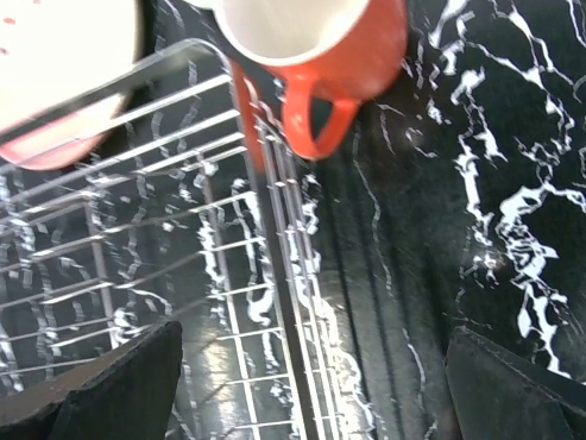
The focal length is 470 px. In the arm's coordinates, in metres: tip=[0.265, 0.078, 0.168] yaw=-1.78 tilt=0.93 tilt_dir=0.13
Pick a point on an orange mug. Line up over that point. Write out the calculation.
Orange mug: at (338, 55)
Spot straight below the gripper: (413, 301)
Gap right in the image ≈ -0.012 m
Gap up in the image ≈ 0.116 m
Image right, in the arm's axes = (cos(yaw), sin(yaw)) = (cos(-1.78), sin(-1.78)) = (-0.208, -0.978)
Image up, in the arm's axes = (-sin(yaw), cos(yaw)) = (0.978, -0.208)
Move = gap right × image right + gap up × image up = -0.012 × (-0.208, -0.978) + 0.116 × (0.978, -0.208) = (0.116, -0.012) m
Goal = tip + move = (0.265, 0.078) + (0.116, -0.012) = (0.381, 0.066) m
Length of the move = √(0.116² + (-0.012)²) = 0.117 m
Already lined up (within 0.02 m)? 0.117 ≥ 0.02, so no
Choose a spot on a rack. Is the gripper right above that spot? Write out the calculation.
Rack: at (184, 221)
Spot straight below the gripper: (413, 301)
Gap right in the image ≈ -0.174 m
Gap up in the image ≈ 0.057 m
Image right, in the arm's axes = (cos(yaw), sin(yaw)) = (cos(-1.78), sin(-1.78)) = (-0.208, -0.978)
Image up, in the arm's axes = (-sin(yaw), cos(yaw)) = (0.978, -0.208)
Move = gap right × image right + gap up × image up = -0.174 × (-0.208, -0.978) + 0.057 × (0.978, -0.208) = (0.092, 0.158) m
Goal = tip + move = (0.265, 0.078) + (0.092, 0.158) = (0.357, 0.236) m
Length of the move = √(0.092² + 0.158²) = 0.183 m
Lined up (within 0.02 m)? 0.183 ≥ 0.02, so no
